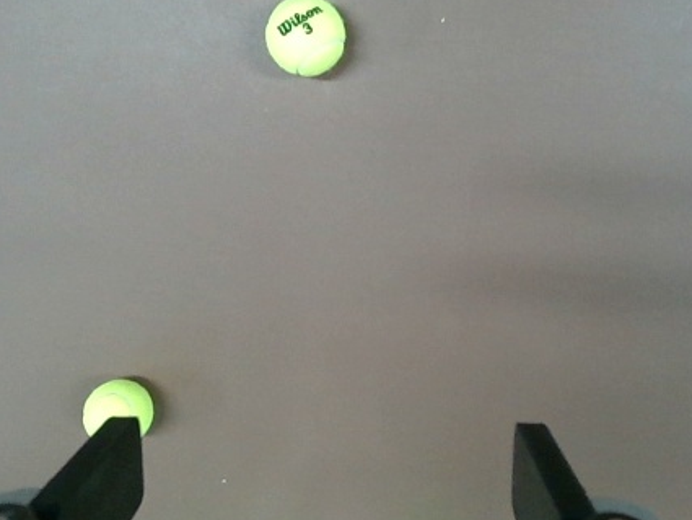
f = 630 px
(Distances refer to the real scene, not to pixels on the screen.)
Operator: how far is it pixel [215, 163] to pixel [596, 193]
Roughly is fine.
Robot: 37 centimetres
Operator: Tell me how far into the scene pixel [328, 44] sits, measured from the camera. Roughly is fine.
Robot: 52 centimetres
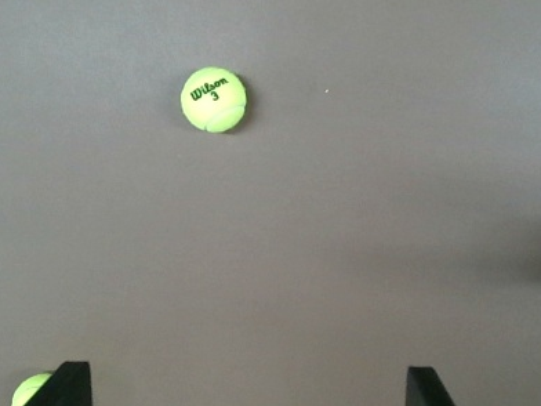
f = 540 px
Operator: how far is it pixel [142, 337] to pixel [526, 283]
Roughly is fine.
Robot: 46 centimetres
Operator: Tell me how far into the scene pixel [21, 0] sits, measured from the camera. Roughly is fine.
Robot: 60 centimetres
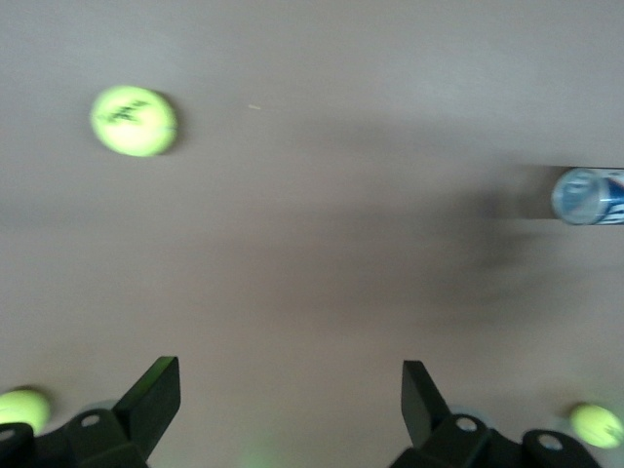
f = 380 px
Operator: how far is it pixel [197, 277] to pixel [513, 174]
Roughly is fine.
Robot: 44 centimetres
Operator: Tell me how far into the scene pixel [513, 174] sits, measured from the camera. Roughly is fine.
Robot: 51 centimetres
